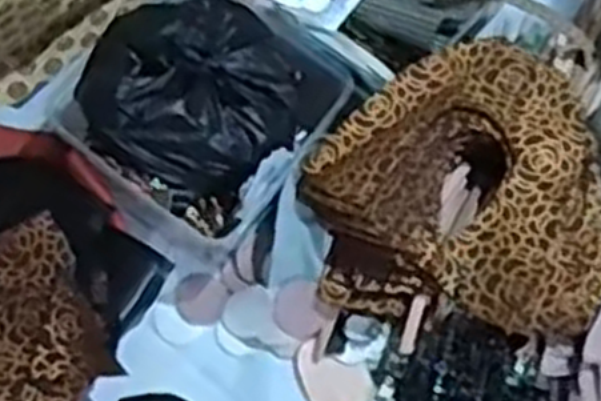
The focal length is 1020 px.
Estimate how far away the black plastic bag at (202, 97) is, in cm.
67.3
